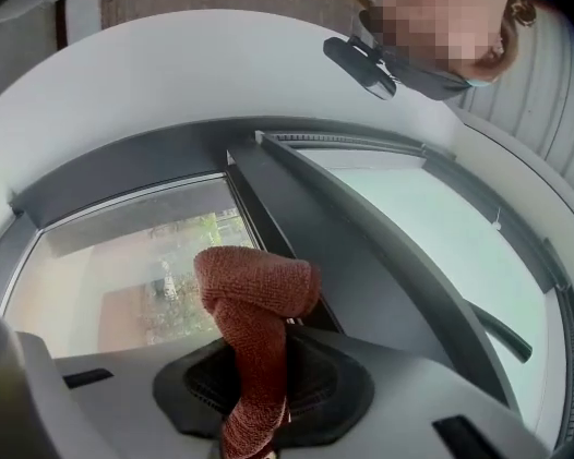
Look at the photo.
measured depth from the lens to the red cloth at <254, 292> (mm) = 75
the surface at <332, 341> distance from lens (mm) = 68
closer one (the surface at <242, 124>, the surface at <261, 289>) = surface at <261, 289>
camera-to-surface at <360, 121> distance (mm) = 497
